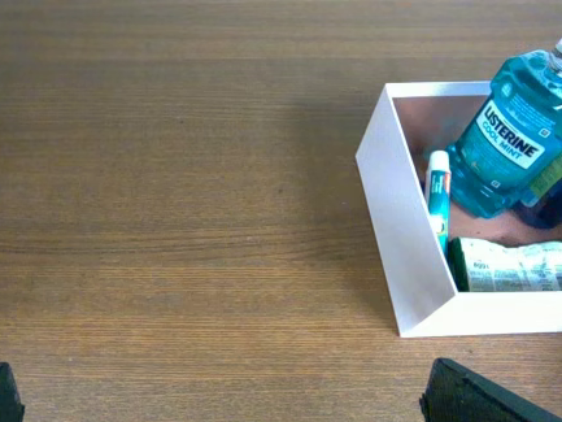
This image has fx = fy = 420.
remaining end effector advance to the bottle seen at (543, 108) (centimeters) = 23.3
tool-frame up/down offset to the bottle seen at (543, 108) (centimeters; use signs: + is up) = 2.3
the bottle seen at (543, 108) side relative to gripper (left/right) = right
